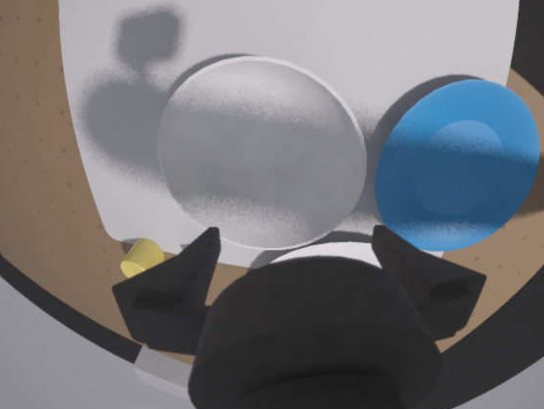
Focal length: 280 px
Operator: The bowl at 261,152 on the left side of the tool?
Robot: yes
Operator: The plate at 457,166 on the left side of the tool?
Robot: no
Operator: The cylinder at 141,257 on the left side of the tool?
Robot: yes
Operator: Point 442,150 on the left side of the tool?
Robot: no
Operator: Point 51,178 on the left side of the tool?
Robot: yes
